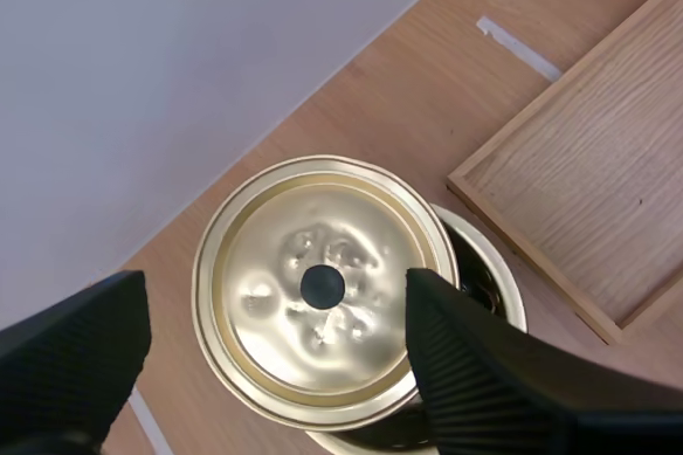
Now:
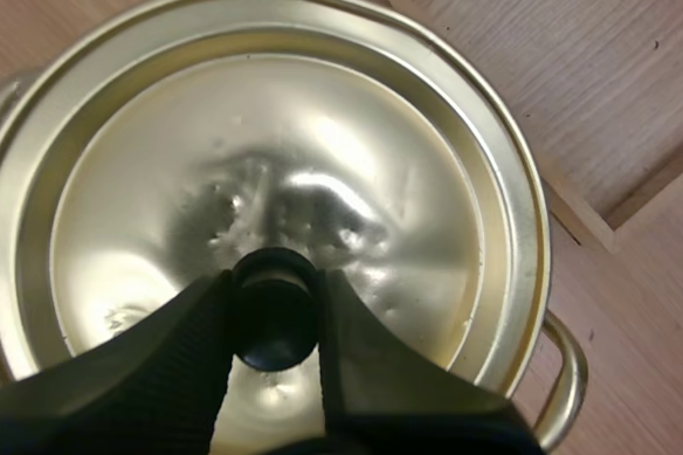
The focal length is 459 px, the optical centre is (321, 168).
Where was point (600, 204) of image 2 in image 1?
[615, 313]
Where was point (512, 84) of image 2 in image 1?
[539, 228]
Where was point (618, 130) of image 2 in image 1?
[621, 259]
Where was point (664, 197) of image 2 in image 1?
[659, 305]
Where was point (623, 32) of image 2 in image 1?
[615, 193]
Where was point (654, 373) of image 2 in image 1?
out of view
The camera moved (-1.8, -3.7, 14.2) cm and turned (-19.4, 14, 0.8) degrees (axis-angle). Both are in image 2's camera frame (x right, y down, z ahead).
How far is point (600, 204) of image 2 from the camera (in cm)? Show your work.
In image 1: (615, 313)
Lens distortion: small
Corrected for the turn = (615, 313) rotated by (19.4, -14, -0.8) degrees = (468, 143)
Disparity in x = 468 - 600 = -132 px
Pixels from centre = 468 - 321 = 147 px
Depth = (focal length · move right - pixels from centre · move ahead) / disparity = (459 · (-1.8) - 147 · 14.2) / (-132) = (-826.2 - 2087.4) / (-132) = -2913.6 / (-132) = 22.1 cm
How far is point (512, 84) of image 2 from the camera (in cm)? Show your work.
In image 1: (539, 228)
Lens distortion: small
Corrected for the turn = (539, 228) rotated by (19.4, -14, -0.8) degrees = (415, 69)
Disparity in x = 415 - 512 = -97 px
Pixels from centre = 415 - 321 = 94 px
Depth = (focal length · move right - pixels from centre · move ahead) / disparity = (459 · (-1.8) - 94 · 14.2) / (-97) = (-826.2 - 1334.8) / (-97) = -2161 / (-97) = 22.3 cm
